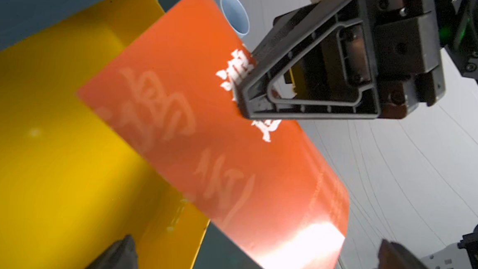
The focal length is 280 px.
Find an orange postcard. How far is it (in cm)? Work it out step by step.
Position in the image: (252, 171)
Edges: (138, 38), (336, 262)
Size in pixels = √((336 − 138)² + (262 − 38)²) = 299 px
Actual size ≈ 13.5 cm
Distance from the camera = focal length × actual size ÷ size in pixels = 280 × 13.5 ÷ 299 = 12.6 cm
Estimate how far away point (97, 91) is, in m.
0.092
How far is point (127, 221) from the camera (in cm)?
22.1
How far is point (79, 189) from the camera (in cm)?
19.8
